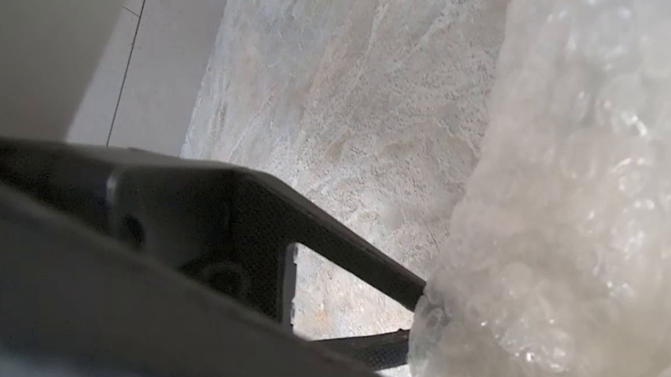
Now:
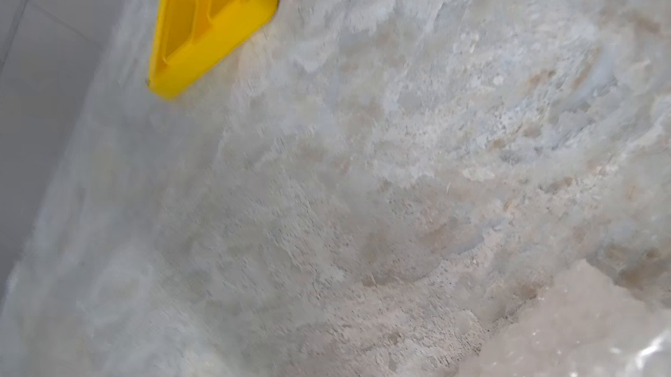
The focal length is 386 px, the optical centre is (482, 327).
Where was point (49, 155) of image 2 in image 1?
[193, 77]
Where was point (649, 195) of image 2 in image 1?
out of view
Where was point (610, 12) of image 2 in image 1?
out of view
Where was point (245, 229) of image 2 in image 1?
[408, 120]
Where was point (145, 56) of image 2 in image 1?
out of view
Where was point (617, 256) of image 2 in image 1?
out of view
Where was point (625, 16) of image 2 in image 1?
out of view
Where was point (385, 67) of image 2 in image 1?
out of view
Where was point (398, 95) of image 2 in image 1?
out of view
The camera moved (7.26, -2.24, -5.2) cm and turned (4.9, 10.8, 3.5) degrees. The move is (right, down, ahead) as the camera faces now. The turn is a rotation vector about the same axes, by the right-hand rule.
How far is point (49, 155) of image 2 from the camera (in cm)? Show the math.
Match in image 1: (193, 77)
Lens distortion: small, but non-square pixels can throw off triangulation
Estimated depth ≈ 43.6 cm
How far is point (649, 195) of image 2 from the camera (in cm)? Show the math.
Match in image 1: out of view, so can't triangulate
Estimated depth ≈ 15.6 cm
